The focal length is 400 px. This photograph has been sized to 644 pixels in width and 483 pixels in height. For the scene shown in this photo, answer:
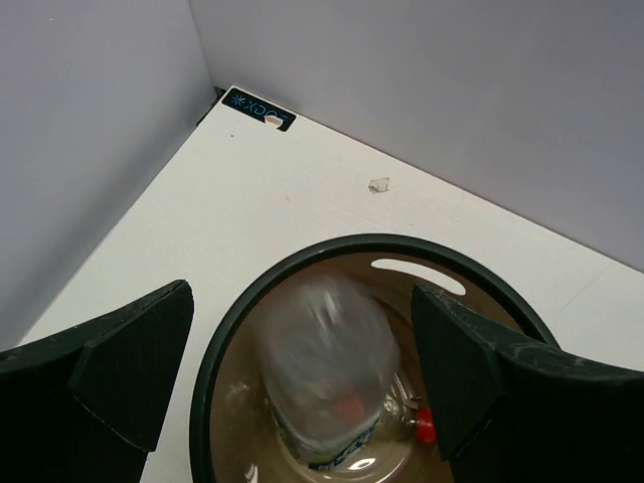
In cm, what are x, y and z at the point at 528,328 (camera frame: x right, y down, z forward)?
(11.8, 4.6, 21.6)

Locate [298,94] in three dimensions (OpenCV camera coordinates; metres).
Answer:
(-0.022, -0.204, 0.531)

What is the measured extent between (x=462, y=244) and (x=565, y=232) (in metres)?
0.132

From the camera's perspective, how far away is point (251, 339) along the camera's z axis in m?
0.231

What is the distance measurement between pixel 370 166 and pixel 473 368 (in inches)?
18.34

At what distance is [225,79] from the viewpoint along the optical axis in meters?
0.583

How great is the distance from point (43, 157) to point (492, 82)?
458 millimetres

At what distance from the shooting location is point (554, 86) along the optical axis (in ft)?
1.149

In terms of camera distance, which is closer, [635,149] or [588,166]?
[635,149]

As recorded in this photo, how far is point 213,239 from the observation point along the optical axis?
491 millimetres

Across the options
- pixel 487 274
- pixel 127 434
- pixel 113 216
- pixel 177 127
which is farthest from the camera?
pixel 177 127

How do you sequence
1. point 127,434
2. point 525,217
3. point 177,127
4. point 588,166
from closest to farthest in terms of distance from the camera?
point 127,434, point 588,166, point 525,217, point 177,127

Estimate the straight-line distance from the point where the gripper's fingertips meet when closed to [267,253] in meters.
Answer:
0.340

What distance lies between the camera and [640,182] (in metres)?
0.386

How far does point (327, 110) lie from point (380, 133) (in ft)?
0.258

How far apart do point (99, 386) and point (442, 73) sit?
411 millimetres

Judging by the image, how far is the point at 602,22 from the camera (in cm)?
29.4

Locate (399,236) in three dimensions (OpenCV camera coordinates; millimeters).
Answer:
(50, -5, 229)

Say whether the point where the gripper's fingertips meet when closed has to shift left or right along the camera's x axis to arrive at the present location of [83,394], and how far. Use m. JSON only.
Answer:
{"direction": "left", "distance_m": 0.042}

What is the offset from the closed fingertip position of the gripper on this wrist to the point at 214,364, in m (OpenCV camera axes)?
(-0.045, 0.044, 0.050)

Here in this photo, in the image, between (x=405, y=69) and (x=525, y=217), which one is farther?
(x=525, y=217)

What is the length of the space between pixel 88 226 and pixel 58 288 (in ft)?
0.286

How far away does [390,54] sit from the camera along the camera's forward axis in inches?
16.08

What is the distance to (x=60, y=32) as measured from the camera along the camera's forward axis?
0.362 metres

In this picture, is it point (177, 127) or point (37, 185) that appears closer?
point (37, 185)

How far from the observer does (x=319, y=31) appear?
0.429 metres

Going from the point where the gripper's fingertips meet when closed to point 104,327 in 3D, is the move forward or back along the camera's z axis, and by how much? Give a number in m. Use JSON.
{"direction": "back", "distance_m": 0.054}
